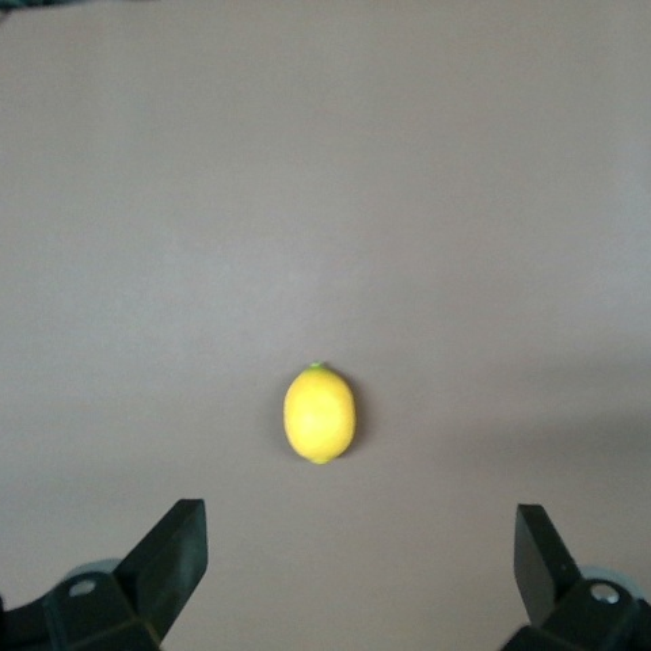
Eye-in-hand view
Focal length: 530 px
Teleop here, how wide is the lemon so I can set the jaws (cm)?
about 6.5 cm
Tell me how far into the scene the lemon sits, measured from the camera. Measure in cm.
about 46.8 cm
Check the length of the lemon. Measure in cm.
about 9.3 cm
